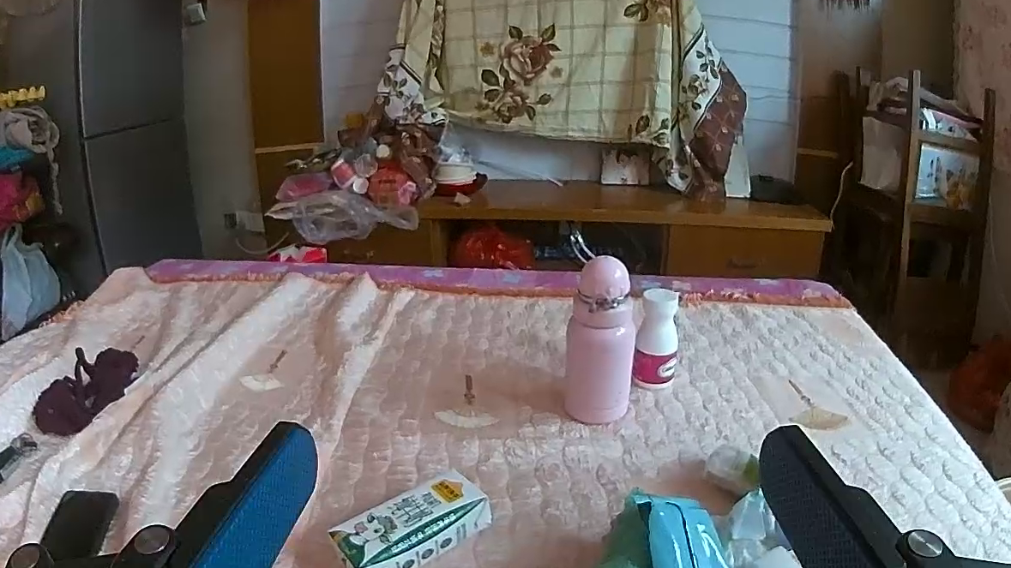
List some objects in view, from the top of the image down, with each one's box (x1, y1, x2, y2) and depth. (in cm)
- pink bottle: [565, 255, 636, 424]; 49.2 cm
- white plastic bottle: [633, 288, 679, 388]; 57.4 cm

